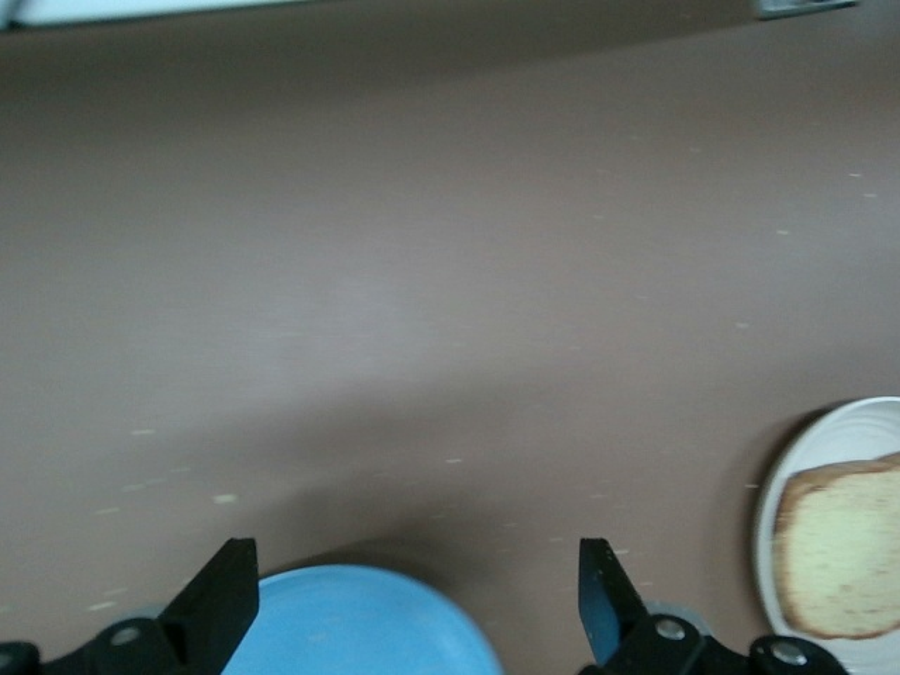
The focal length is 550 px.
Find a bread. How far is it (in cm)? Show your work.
Pixel: (836, 547)
Edges: (836, 464), (836, 637)
Apparent size = 637 - 464 = 173 px
Physical size ≈ 11.1 cm
Distance from the camera = focal length * physical size / apparent size = 550 * 11.1 / 173 = 35.3 cm
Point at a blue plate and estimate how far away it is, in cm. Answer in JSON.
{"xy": [345, 619], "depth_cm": 30.2}
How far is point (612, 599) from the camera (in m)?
0.117
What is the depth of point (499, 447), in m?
0.334
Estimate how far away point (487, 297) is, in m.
0.337
